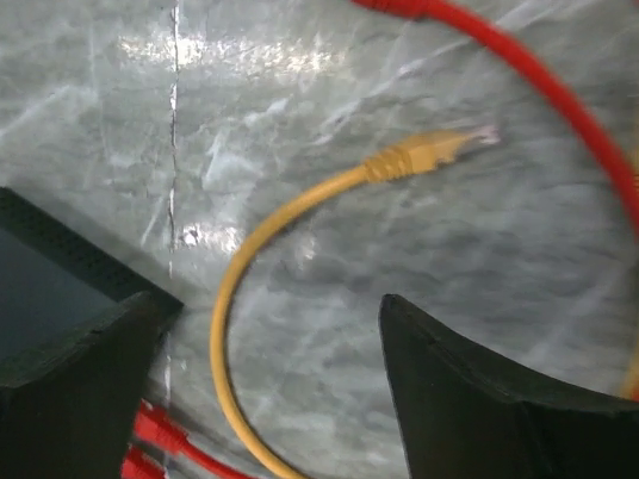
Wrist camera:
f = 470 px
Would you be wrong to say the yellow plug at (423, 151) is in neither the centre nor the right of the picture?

yes

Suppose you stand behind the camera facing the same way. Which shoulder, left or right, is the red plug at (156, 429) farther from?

right

